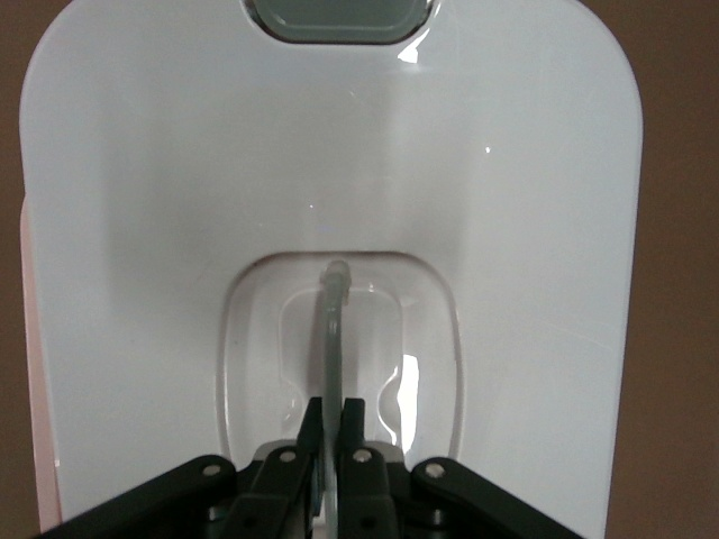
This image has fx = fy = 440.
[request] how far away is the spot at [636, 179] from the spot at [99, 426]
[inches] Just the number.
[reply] 9.7
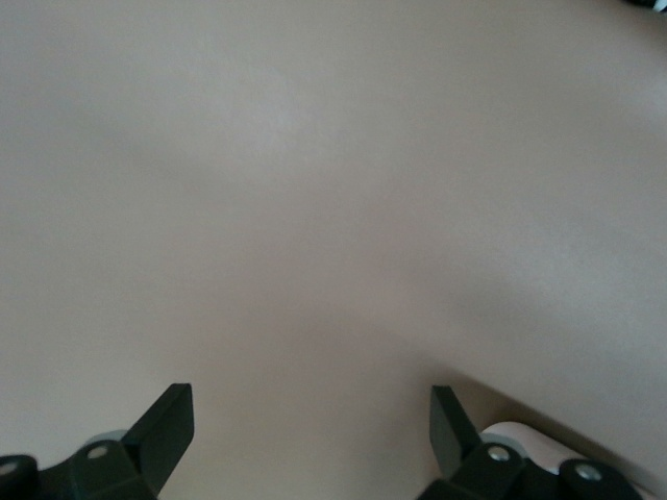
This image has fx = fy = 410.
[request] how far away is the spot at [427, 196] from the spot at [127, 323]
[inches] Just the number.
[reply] 16.3
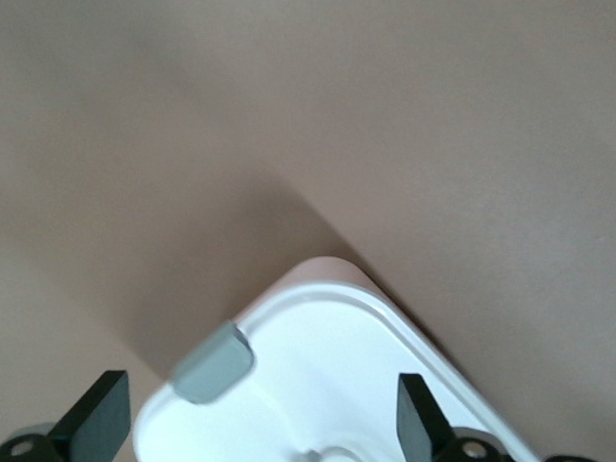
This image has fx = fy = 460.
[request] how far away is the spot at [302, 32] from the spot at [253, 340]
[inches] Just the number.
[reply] 10.3
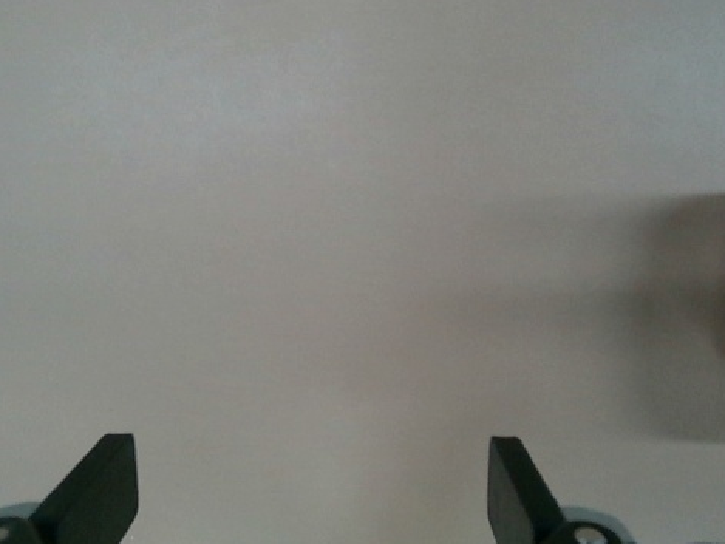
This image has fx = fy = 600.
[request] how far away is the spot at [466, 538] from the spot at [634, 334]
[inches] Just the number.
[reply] 11.7
